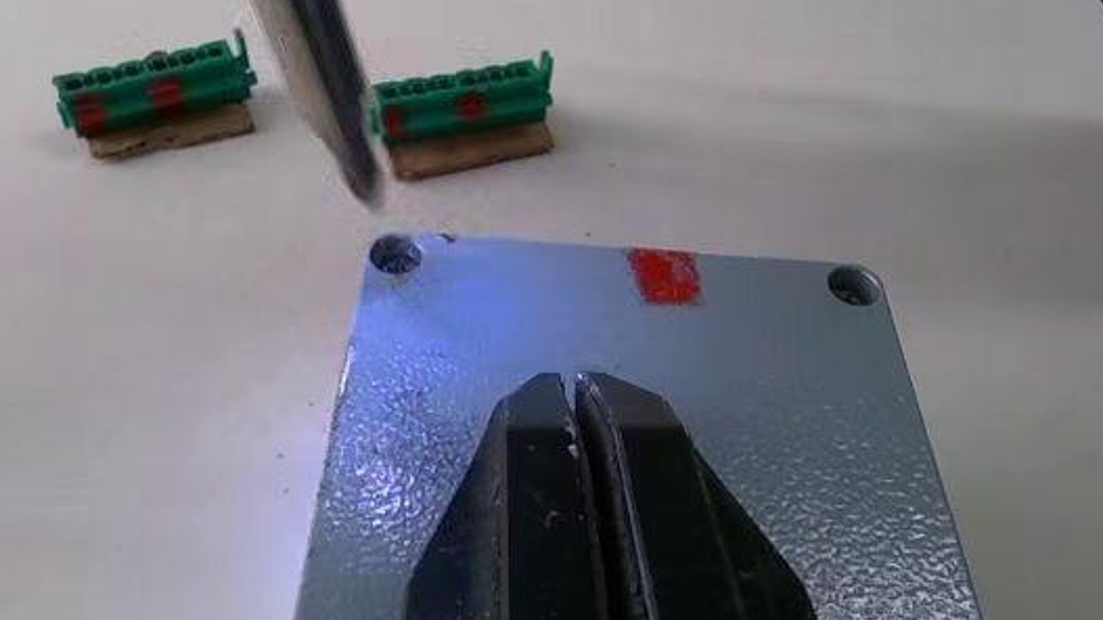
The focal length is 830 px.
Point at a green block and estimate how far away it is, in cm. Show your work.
Position in the image: (505, 93)
Edge pixels: (457, 73), (468, 131)
Size in the image = √((468 − 457)² + (131 − 73)²) = 59 px
Physical size ≈ 1.5 cm
Depth = focal length × physical size ÷ size in the image = 830 × 1.5 ÷ 59 = 21.1 cm
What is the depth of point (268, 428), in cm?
16.7
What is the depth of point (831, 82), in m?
0.25
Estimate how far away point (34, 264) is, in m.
0.19
